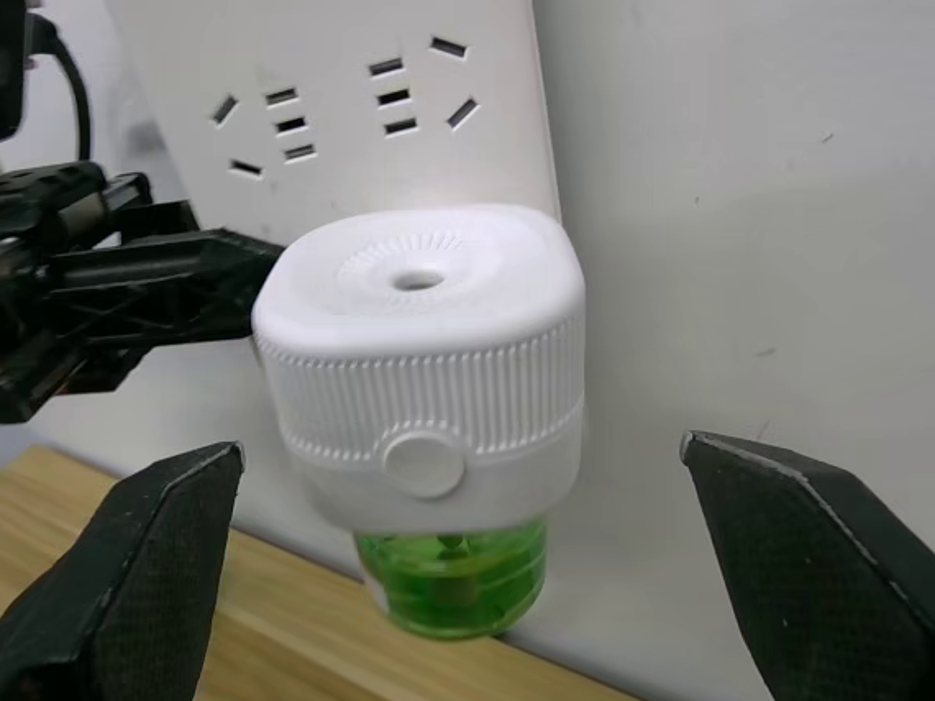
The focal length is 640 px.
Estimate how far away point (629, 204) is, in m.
0.182
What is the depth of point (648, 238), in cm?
18.6
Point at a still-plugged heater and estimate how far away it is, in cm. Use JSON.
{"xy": [420, 353], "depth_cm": 9.4}
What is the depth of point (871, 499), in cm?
7.2
